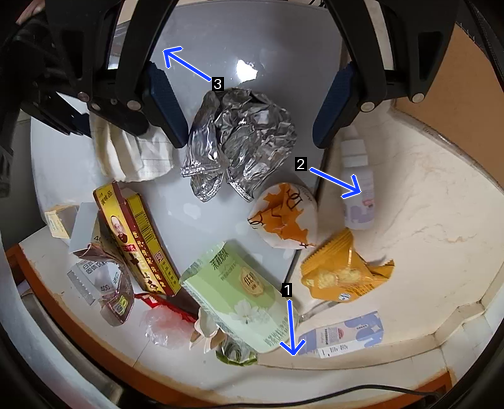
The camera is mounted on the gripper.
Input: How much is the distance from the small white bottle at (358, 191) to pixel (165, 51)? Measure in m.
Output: approx 0.201 meters
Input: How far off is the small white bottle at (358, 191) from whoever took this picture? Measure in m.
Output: About 0.117 meters.
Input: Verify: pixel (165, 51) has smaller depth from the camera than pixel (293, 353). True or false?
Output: true
